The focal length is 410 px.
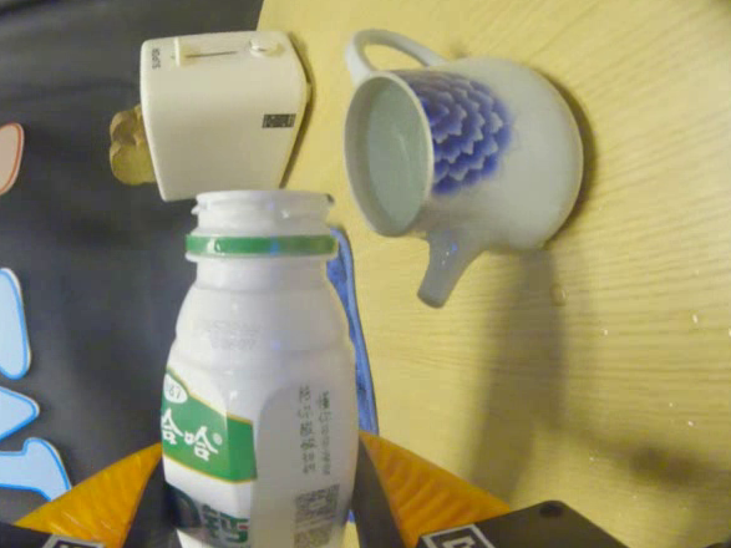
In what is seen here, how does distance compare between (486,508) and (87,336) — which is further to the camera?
(87,336)

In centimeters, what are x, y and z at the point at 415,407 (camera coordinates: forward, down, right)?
(30.9, 12.3, 4.7)

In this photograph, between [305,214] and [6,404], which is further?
[6,404]

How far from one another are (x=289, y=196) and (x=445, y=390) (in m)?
0.23

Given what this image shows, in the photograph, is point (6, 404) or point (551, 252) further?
point (6, 404)

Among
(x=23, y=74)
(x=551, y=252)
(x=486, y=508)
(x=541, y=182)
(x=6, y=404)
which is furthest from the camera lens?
(x=23, y=74)

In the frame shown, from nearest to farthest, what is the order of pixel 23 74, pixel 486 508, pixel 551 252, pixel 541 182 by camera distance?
1. pixel 486 508
2. pixel 541 182
3. pixel 551 252
4. pixel 23 74

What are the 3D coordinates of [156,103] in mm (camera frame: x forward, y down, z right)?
(330, -204, -205)

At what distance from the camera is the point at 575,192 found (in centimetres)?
15.0

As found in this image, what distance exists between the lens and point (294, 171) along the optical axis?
504mm

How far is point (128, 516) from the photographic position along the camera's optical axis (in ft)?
0.23

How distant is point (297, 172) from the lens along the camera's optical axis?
1.639ft

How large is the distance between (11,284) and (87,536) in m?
0.48

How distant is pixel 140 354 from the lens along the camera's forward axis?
0.41 metres

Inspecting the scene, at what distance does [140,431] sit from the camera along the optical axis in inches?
15.29

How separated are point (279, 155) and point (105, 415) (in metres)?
0.44

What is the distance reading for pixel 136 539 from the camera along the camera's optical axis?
0.06 m

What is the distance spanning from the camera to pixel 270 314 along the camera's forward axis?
89 mm

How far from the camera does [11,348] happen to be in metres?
0.33

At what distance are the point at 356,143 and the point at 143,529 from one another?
19.6 centimetres

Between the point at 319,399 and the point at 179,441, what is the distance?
0.04 meters

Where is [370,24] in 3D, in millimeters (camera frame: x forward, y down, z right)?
(279, -241, 23)
